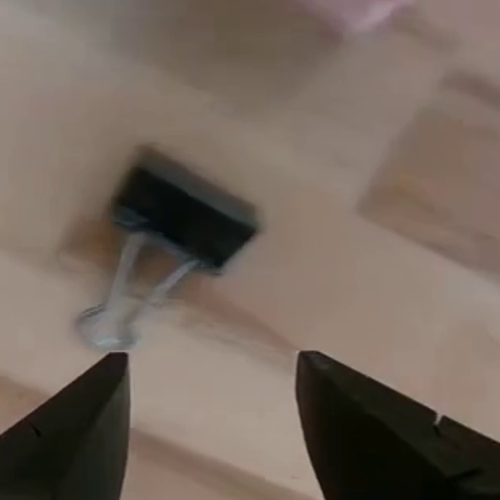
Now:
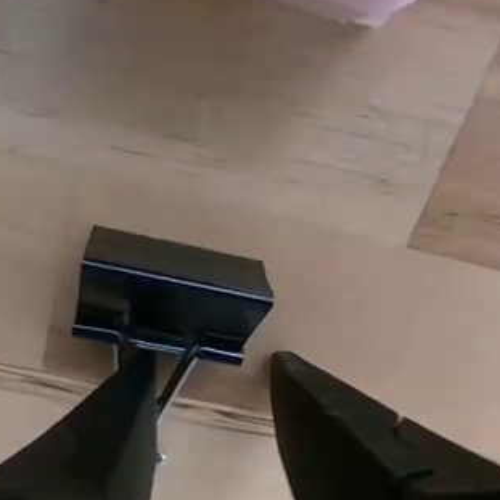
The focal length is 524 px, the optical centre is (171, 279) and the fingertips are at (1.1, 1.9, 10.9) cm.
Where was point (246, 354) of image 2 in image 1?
[224, 272]
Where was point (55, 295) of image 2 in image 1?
[89, 193]
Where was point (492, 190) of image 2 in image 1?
[422, 179]
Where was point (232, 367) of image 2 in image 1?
[211, 279]
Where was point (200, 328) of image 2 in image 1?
[197, 244]
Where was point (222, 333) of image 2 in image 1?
[211, 251]
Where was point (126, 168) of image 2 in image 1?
[170, 105]
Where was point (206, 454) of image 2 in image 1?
[175, 351]
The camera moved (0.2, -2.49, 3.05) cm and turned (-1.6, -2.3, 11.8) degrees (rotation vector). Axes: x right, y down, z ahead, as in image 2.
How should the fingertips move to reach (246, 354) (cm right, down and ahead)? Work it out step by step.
Same point in image 1: (224, 272)
Lens distortion: small
Without the rotation = (224, 272) rotated by (1.6, 2.3, -11.8) degrees = (241, 244)
Parallax in y = 244 - 354 = -110 px
Pixels from centre = 244 - 279 = -35 px
Depth = (focal length * move down - pixels from centre * move ahead) / parallax = (524 * (-2.49) - (-35) * 3.05) / (-110) = (-1304.76 - (-106.75)) / (-110) = -1198.01 / (-110) = 10.9 cm
Right of the camera = (x - centre x) * depth / focal length = (246 - 171) * 10.9 / 524 = 1.6 cm
Down from the camera = (y - centre y) * depth / focal length = (354 - 279) * 10.9 / 524 = 1.6 cm
Offset = (right, down, depth) - fingertips = (1.6, 1.6, 10.9) - (1.1, 1.9, 10.9) = (0.5, -0.3, 0.0) cm
If I closed now, would that point be between the fingertips? yes
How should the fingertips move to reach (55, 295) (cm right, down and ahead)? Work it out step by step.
Same point in image 1: (89, 193)
Lens distortion: small
Without the rotation = (89, 193) rotated by (1.6, 2.3, -11.8) degrees = (93, 195)
Parallax in y = 195 - 295 = -100 px
Pixels from centre = 195 - 279 = -84 px
Depth = (focal length * move down - pixels from centre * move ahead) / parallax = (524 * (-2.49) - (-84) * 3.05) / (-100) = (-1304.76 - (-256.2)) / (-100) = -1048.56 / (-100) = 10.5 cm
Right of the camera = (x - centre x) * depth / focal length = (55 - 171) * 10.5 / 524 = -2.3 cm
Down from the camera = (y - centre y) * depth / focal length = (295 - 279) * 10.5 / 524 = 0.3 cm
Offset = (right, down, depth) - fingertips = (-2.3, 0.3, 10.5) - (1.1, 1.9, 10.9) = (-3.4, -1.6, -0.4) cm
If I closed now, would that point be between the fingertips? maybe
